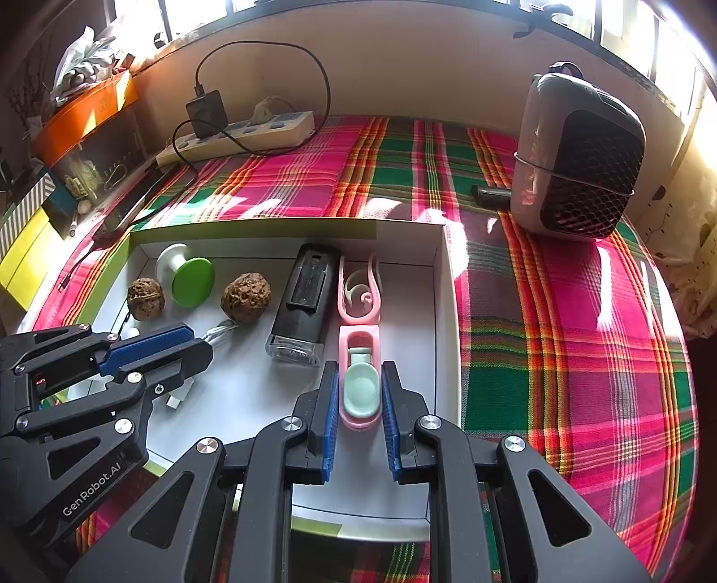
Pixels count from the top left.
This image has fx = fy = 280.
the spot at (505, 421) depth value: 11cm
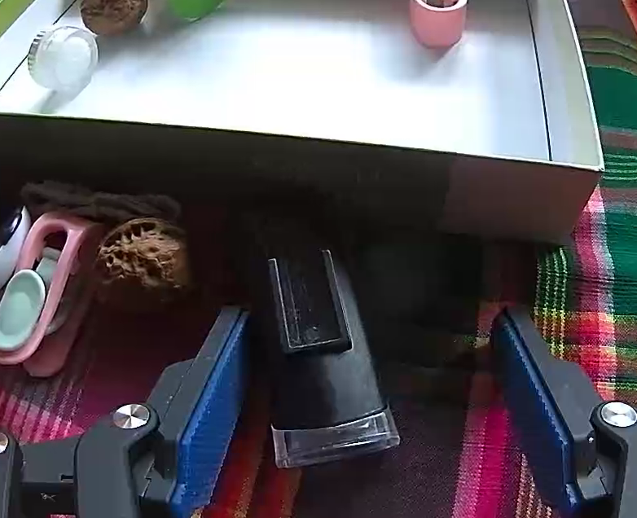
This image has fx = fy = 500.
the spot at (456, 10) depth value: 17cm
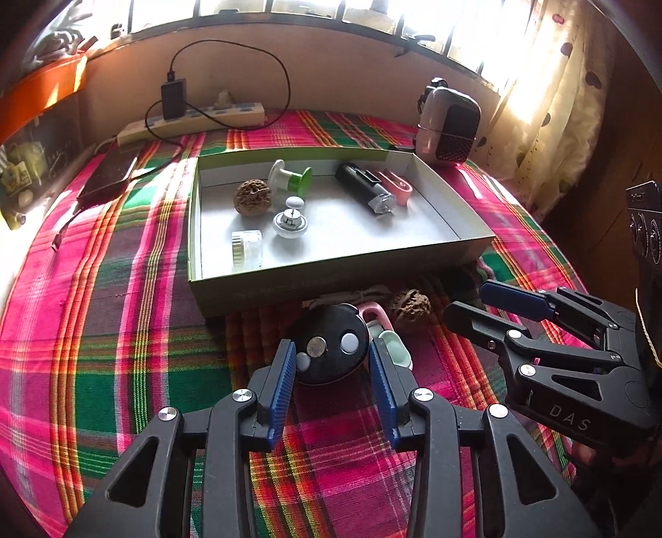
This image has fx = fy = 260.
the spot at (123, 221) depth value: 17cm
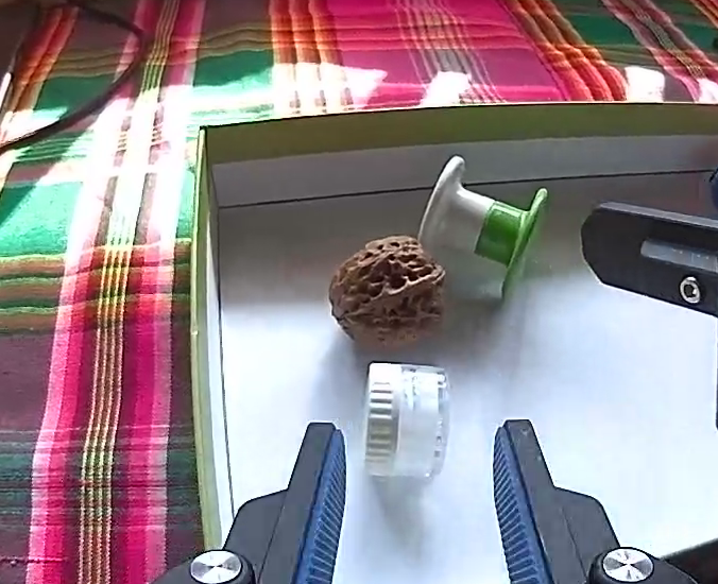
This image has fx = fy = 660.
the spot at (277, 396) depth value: 17cm
